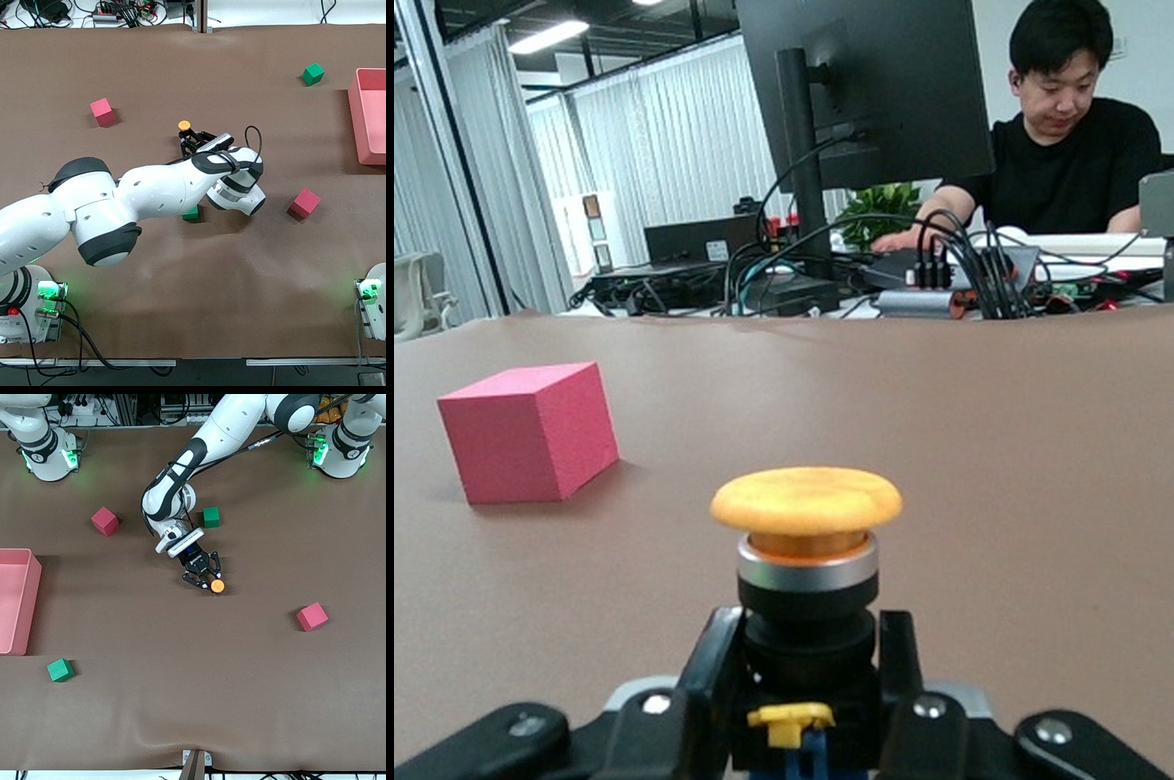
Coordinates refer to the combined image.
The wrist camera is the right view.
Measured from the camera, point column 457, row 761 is 107 mm away.
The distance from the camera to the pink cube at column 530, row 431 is 373 mm.
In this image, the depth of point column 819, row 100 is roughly 1029 mm.
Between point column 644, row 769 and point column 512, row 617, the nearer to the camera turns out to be point column 644, row 769.
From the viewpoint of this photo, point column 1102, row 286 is 672 mm away.
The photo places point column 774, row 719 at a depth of 127 mm.
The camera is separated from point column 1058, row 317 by 611 mm.
